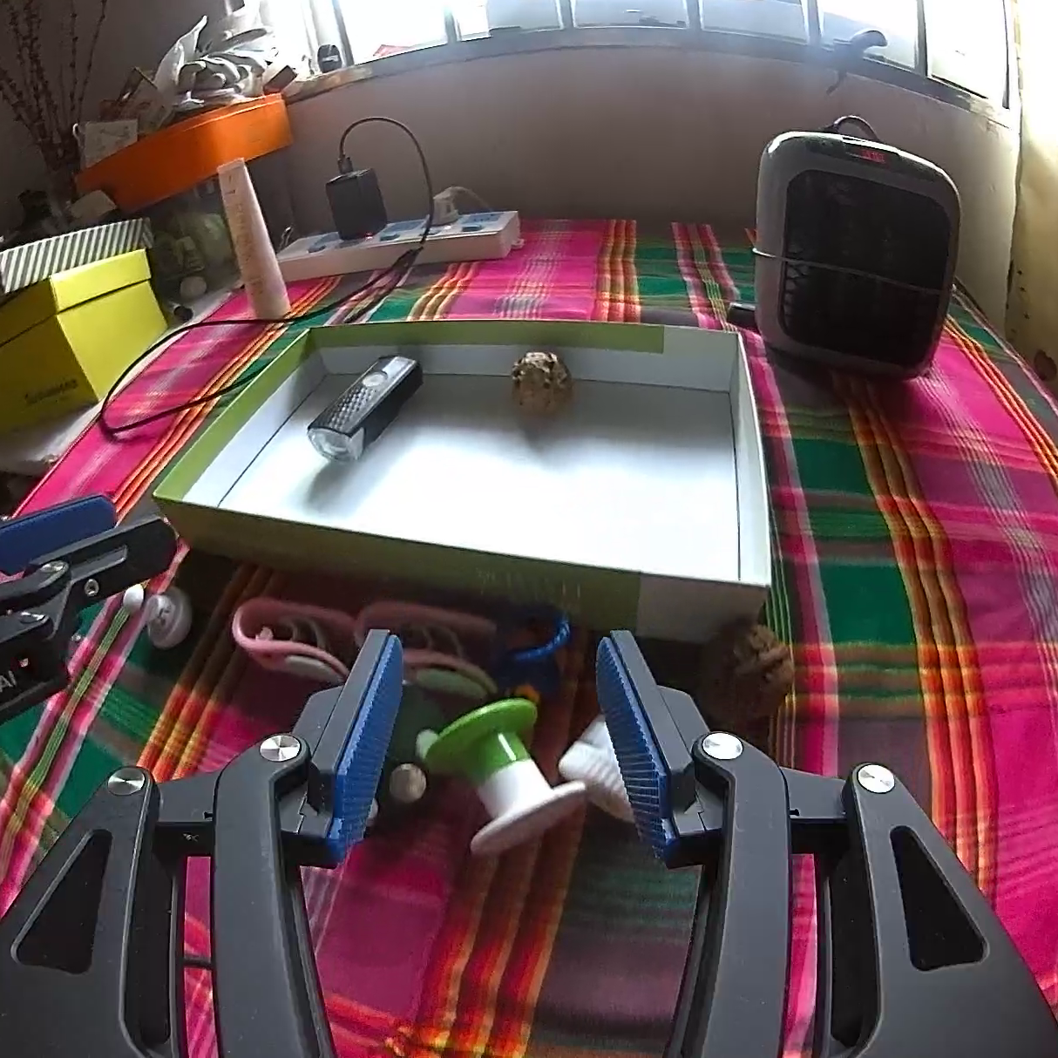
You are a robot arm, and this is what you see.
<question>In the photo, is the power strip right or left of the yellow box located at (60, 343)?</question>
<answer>right</answer>
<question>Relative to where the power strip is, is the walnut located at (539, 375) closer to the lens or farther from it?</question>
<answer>closer</answer>
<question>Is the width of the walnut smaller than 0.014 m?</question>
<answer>Nope.</answer>
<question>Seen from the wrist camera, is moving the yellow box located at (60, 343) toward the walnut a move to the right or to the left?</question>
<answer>right</answer>
